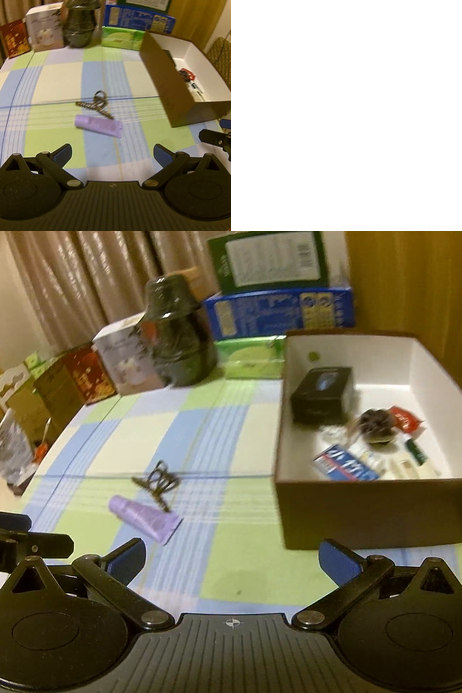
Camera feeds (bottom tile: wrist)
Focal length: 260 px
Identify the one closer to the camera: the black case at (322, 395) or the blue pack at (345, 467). The blue pack.
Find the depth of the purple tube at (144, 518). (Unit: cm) 33.1 centimetres.
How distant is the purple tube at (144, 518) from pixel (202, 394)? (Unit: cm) 31.0 centimetres.
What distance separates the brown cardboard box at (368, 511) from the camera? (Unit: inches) 7.7 inches.
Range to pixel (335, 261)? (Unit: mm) 321 millimetres.
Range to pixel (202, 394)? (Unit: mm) 547 millimetres.
